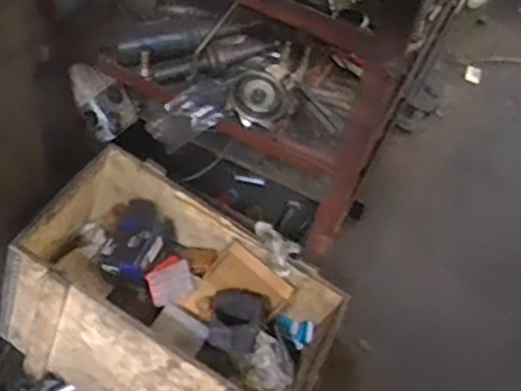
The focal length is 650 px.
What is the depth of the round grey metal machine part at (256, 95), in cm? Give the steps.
Opposite edges: (230, 98), (288, 98)
Actual size ≈ 8.9 cm
Size in pixels = 288 - 230 = 58 px
Depth = focal length · actual size / size in pixels = 650 · 8.9 / 58 = 99.7 cm
